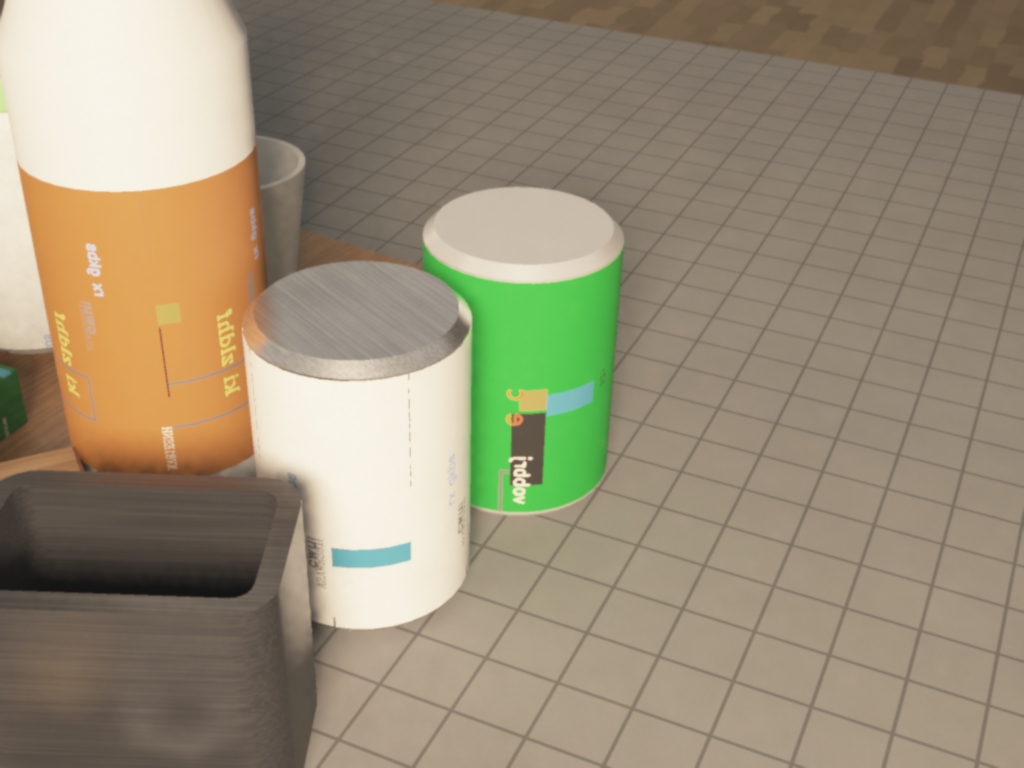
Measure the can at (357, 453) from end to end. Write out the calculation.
Real span ≈ 12.6 cm
Edges: (357, 261), (357, 630)
Span in pixels = 630 - 261 = 369 px
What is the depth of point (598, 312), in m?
0.46
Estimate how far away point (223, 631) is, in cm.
33.5
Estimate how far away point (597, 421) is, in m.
0.49
